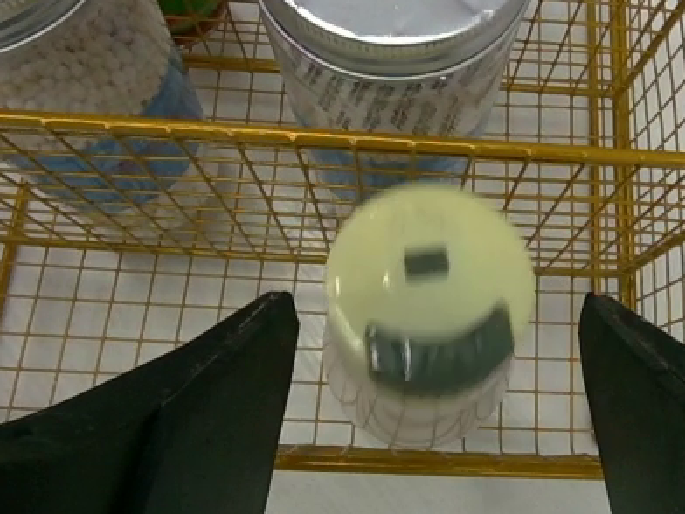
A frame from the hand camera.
Q1. Give me the side offset to the pale green-capped bottle, measured from the fingertips. (in m) Return JSON. Use signs: + is right.
A1. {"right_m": -0.001}

Q2. What is the distance between the camera and the pale green-capped bottle (m)? Return JSON.
A2. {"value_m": 0.148}

